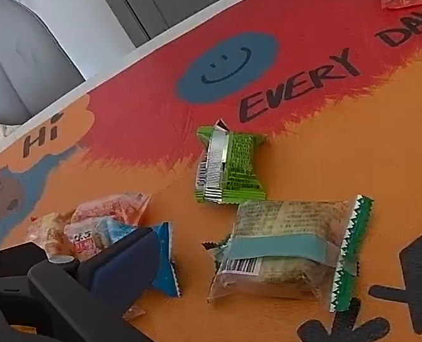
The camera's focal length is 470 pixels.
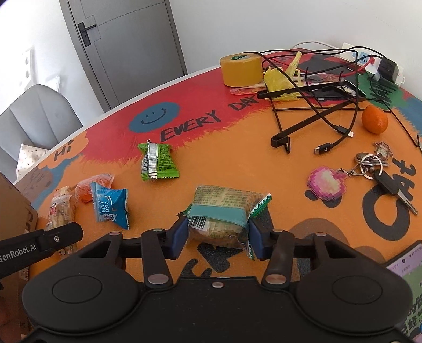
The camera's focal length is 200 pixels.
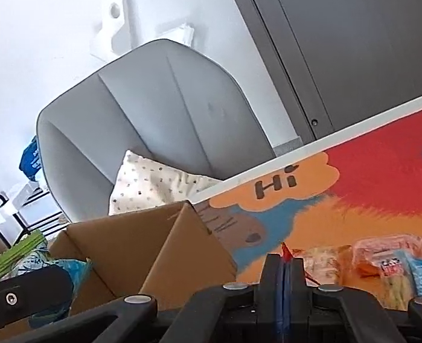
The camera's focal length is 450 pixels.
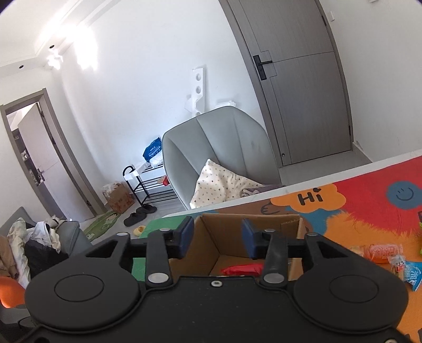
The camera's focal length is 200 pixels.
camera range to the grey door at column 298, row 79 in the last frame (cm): 150.1
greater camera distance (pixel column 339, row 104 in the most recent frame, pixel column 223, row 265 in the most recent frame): pixel column 339, row 104 in the most recent frame
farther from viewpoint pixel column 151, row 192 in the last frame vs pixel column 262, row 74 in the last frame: pixel column 151, row 192 in the last frame
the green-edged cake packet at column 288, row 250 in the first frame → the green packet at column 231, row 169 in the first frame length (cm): 7.4
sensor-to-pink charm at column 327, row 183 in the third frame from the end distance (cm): 18.0
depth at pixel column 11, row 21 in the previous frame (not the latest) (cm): 192.9
